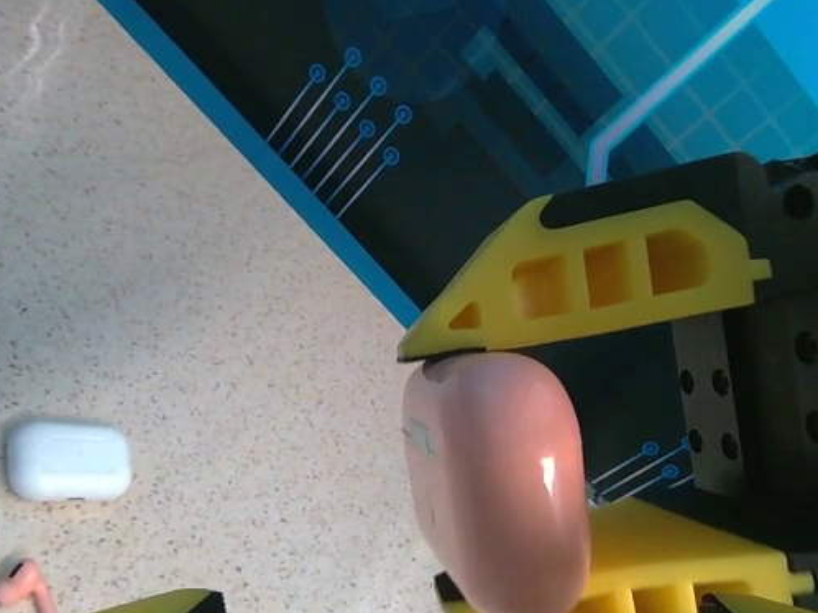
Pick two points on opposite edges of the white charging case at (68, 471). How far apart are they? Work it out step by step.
Real size: about 4.3 cm
Opposite edges: (68, 421), (68, 500)
Size in pixels = 500 - 421 = 79 px
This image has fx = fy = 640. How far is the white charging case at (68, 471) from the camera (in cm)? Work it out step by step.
Depth = focal length * real size / size in pixels = 640 * 4.3 / 79 = 34.8 cm
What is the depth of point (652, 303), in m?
0.11
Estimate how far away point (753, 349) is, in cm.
14.7
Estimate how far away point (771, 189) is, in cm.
11.0
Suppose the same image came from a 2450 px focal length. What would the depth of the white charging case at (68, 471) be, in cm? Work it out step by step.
Depth = focal length * real size / size in pixels = 2450 * 4.3 / 79 = 133.4 cm
